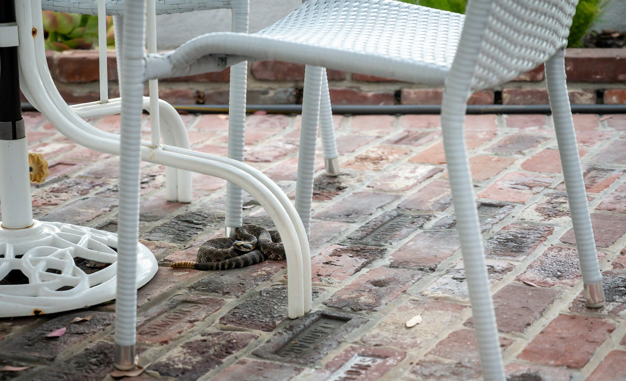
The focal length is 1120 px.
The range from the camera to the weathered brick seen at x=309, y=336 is 183 cm.
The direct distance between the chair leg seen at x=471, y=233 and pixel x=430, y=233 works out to 76 cm.
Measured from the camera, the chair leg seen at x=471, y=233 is 153 cm away.
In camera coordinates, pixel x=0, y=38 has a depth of 190 cm.
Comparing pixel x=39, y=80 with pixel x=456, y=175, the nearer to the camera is pixel x=456, y=175.
